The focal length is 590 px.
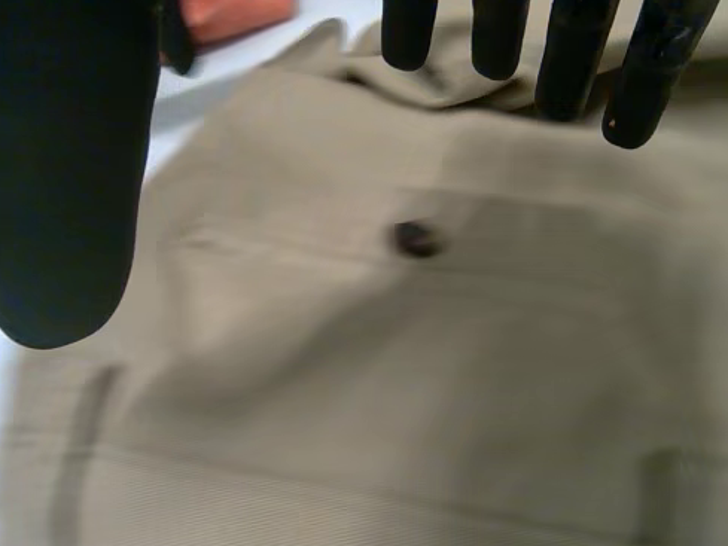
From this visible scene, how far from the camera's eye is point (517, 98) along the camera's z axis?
357 mm

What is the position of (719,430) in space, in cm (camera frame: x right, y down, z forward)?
(11.6, 5.2, 18.7)

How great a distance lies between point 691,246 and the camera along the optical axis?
25.3 centimetres

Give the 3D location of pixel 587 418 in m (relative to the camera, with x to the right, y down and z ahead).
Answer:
(0.076, 0.050, 0.197)

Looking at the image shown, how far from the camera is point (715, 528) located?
0.17 meters

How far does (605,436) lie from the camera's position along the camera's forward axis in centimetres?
19.2

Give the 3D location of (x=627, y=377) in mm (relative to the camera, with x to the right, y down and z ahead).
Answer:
(94, 37, 206)

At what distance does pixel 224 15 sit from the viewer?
550 mm

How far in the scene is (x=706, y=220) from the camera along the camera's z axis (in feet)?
0.87

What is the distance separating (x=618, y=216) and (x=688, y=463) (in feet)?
0.41

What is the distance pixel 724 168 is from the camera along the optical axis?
298mm

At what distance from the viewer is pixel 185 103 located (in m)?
0.43

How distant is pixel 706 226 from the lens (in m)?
0.26
